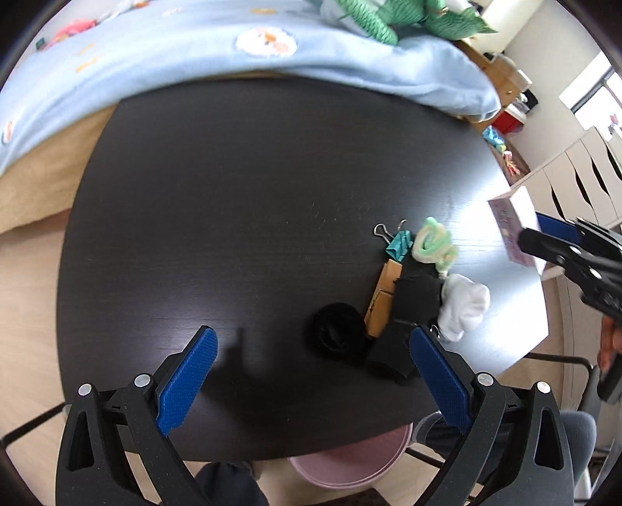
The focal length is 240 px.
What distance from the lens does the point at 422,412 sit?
6.13 inches

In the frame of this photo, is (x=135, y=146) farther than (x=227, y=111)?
No

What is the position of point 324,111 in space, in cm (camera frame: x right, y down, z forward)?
(1.2, -16.9, 22.9)

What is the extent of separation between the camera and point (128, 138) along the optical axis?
17.0 cm

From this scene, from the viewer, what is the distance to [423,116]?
276mm

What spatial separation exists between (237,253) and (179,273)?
0.045 metres

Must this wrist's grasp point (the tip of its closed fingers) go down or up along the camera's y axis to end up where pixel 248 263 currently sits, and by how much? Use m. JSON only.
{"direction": "up", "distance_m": 0.035}

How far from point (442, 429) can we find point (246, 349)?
17.22 inches

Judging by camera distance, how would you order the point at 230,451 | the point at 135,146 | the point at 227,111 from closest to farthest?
the point at 230,451 → the point at 135,146 → the point at 227,111

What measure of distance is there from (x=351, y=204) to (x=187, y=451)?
0.235 meters

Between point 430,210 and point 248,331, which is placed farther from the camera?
point 430,210

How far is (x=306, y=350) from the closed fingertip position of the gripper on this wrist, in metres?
0.034

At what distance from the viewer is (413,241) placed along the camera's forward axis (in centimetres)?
19.9

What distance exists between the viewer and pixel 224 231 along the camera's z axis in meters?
0.166

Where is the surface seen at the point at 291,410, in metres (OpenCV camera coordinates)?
(-0.015, 0.099, 0.140)

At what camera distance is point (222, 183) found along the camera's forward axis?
177mm

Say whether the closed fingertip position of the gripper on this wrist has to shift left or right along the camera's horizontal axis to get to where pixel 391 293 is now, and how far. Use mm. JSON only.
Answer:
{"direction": "right", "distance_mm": 56}

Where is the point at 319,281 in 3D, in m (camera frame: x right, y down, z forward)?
(0.004, 0.013, 0.171)

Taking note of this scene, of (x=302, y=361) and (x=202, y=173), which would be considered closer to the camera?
(x=302, y=361)

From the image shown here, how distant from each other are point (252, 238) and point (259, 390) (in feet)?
0.351

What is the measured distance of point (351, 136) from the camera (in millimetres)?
224

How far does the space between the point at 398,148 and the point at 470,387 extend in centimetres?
24.8

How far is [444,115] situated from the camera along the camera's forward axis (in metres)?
0.300

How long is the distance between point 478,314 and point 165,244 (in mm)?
231

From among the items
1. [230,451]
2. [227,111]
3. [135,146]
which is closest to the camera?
[230,451]

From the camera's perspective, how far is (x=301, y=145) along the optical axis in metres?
0.206

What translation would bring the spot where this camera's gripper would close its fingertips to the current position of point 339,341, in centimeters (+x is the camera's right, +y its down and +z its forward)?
(1.7, 1.5, 1.7)
